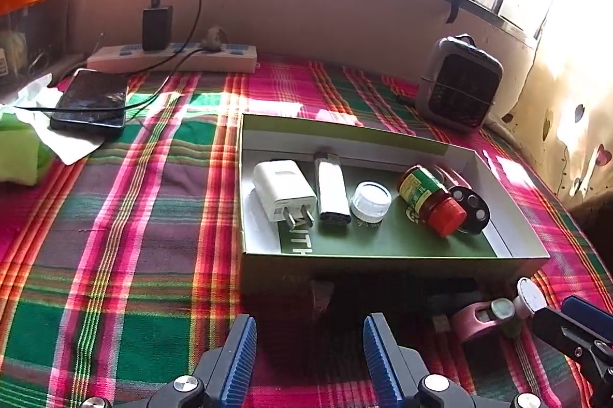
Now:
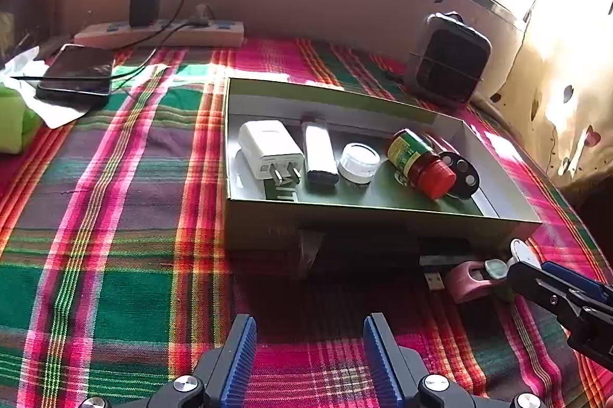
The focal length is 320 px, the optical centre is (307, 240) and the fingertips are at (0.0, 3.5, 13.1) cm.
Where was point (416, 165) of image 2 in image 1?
[427, 203]
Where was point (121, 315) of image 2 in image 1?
[143, 357]
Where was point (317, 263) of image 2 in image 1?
[329, 309]
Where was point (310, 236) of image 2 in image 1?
[321, 284]
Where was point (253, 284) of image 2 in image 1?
[267, 329]
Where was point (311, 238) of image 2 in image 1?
[323, 286]
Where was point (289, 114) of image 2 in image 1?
[303, 149]
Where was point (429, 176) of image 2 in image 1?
[440, 213]
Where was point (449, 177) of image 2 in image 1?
[459, 215]
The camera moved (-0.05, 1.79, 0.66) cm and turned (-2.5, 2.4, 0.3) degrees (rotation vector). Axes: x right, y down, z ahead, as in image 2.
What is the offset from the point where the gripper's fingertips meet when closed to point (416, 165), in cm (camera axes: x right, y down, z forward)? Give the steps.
In image 1: (427, 203)
Lens distortion: too large to triangulate
Depth ~ 23.0 cm
Right of the camera ~ 8.3 cm
Down from the camera ~ -5.7 cm
Offset = (right, down, depth) - fingertips = (8.3, -5.7, 23.0) - (0.0, 3.5, 13.1) = (8.3, -9.2, 9.9) cm
Between the fingers? no
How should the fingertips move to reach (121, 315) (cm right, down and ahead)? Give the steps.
In image 1: (143, 357)
Lens distortion: too large to triangulate
Depth ~ 12.7 cm
Right of the camera ~ -8.6 cm
Down from the camera ~ 3.5 cm
Offset = (right, down, depth) - fingertips = (-8.6, 3.5, 12.7) - (0.0, 3.5, 13.1) = (-8.6, 0.0, -0.4) cm
Between the fingers? no
